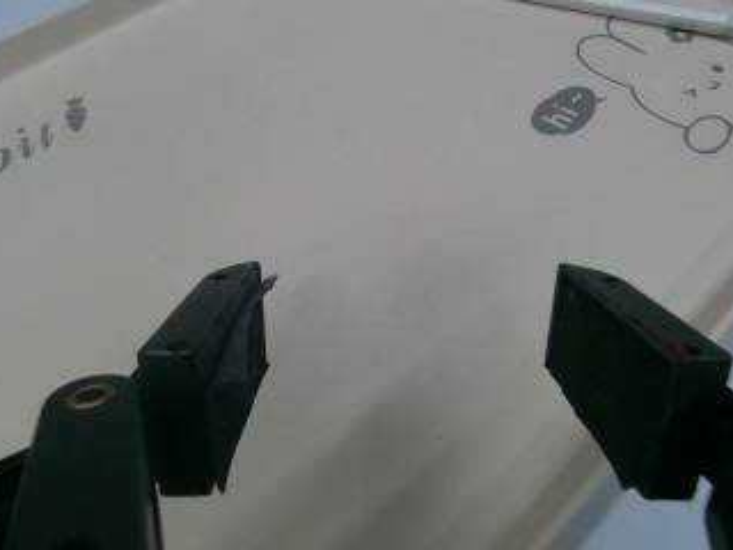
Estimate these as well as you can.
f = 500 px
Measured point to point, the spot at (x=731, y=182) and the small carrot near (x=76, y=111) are 247 millimeters apart.
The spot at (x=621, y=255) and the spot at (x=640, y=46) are 106 millimeters apart.
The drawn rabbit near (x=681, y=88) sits 194 millimeters from the camera.
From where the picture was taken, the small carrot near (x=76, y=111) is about 199 millimeters away.
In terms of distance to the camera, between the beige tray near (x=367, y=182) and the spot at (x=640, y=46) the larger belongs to the spot at (x=640, y=46).
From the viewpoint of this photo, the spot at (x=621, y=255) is 158 millimeters away.
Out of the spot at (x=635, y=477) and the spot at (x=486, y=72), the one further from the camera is the spot at (x=486, y=72).
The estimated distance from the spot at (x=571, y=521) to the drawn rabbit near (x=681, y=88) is 168 millimeters.
